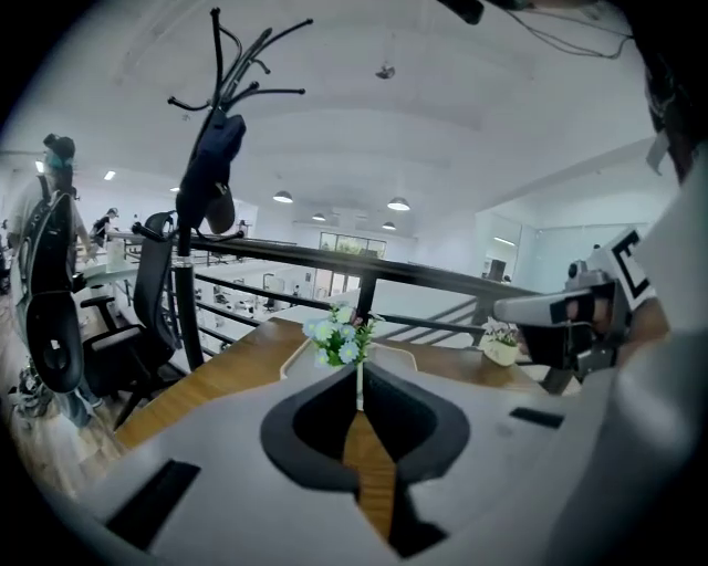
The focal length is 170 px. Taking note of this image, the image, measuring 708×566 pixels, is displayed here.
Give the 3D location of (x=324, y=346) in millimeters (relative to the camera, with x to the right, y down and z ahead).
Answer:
(-59, 120, 301)

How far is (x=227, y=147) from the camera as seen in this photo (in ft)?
0.76

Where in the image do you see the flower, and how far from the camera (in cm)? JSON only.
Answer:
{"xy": [341, 337], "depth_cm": 30.0}

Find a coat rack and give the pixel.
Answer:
(221,143)

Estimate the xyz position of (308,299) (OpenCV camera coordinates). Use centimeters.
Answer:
(-21.3, 7.2, 73.0)

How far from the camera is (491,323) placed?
1.726 ft

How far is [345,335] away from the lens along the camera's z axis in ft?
0.99

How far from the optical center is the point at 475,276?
2.052ft

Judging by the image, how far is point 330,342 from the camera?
0.984 ft

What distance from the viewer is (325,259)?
65.7 cm

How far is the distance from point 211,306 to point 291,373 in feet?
2.85

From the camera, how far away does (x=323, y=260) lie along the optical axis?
65.9 cm

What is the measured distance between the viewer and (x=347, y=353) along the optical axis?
0.29 m
